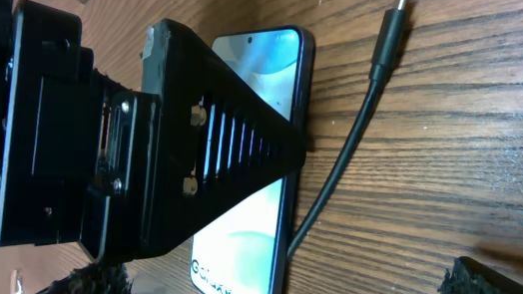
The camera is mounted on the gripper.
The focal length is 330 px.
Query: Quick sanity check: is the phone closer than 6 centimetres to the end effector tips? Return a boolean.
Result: false
